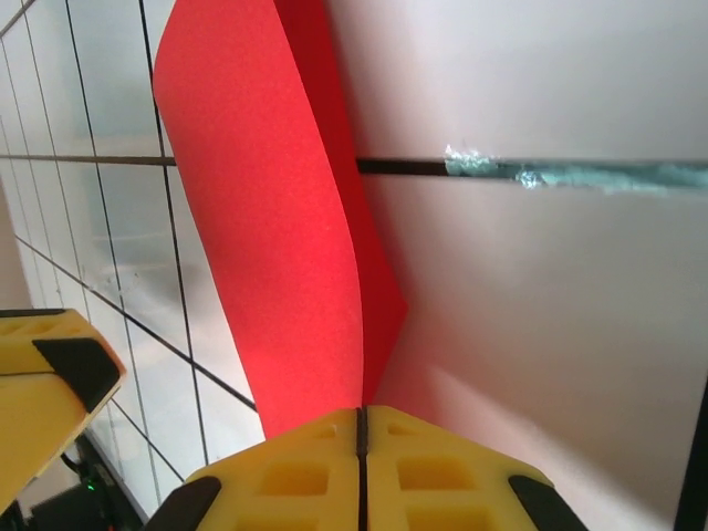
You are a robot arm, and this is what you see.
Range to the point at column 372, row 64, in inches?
4.0 inches
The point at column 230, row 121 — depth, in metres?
0.129 metres
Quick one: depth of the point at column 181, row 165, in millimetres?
163 millimetres
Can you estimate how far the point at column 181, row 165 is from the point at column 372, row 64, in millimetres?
93 millimetres
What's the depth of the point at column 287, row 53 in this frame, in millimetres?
101 millimetres
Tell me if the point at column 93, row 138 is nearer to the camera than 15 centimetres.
no
